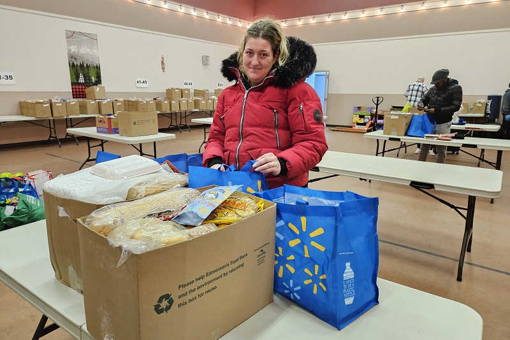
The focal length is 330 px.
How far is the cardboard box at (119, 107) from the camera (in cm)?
735.2
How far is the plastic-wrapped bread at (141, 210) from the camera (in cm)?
78.1
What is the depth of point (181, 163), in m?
1.47
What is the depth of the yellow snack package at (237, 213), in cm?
78.2
